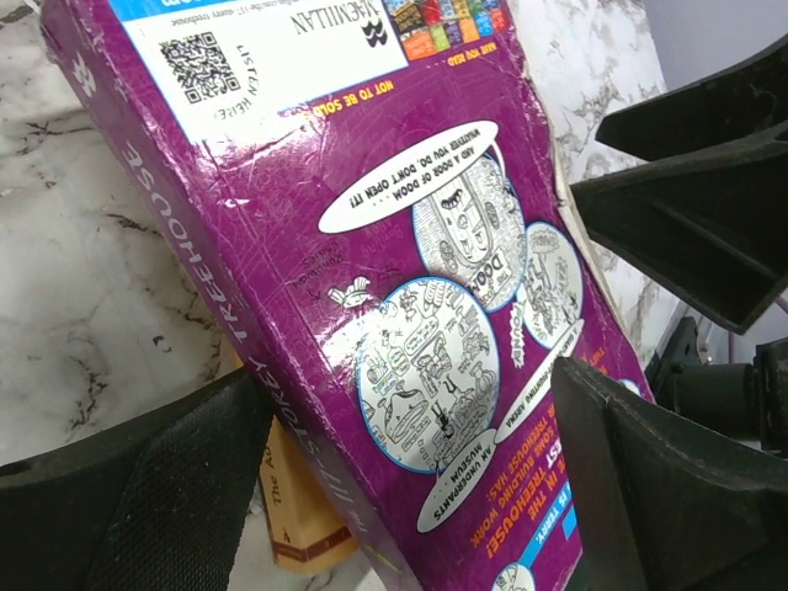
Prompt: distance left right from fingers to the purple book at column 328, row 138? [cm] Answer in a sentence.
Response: The left/right gap between the gripper fingers and the purple book at column 328, row 138 measures 1.9 centimeters to the left.

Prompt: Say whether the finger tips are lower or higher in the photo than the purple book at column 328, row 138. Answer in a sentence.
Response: In the photo, the finger tips appear lower than the purple book at column 328, row 138.

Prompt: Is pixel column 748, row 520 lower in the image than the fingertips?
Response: Yes.

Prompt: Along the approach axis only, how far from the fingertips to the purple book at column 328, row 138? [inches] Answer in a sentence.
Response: Moving straight along its axis, the tool tip reaches the level of the purple book at column 328, row 138 after 1.1 inches.

